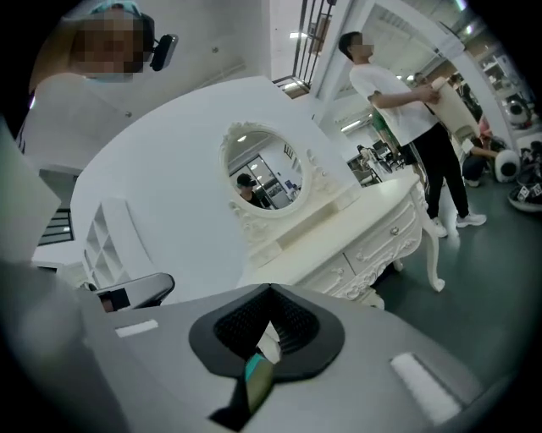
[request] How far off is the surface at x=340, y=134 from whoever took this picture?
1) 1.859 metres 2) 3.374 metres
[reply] 2) 3.374 metres
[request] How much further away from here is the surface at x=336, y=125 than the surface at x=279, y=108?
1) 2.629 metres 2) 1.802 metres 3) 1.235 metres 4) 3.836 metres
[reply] 1) 2.629 metres
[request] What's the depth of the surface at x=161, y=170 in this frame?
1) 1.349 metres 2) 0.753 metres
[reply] 2) 0.753 metres
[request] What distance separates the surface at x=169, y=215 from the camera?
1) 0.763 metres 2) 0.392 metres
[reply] 1) 0.763 metres
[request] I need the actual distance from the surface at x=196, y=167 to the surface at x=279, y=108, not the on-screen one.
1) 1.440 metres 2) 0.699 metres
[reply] 2) 0.699 metres
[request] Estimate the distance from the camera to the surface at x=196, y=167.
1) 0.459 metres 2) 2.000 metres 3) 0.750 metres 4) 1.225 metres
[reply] 3) 0.750 metres
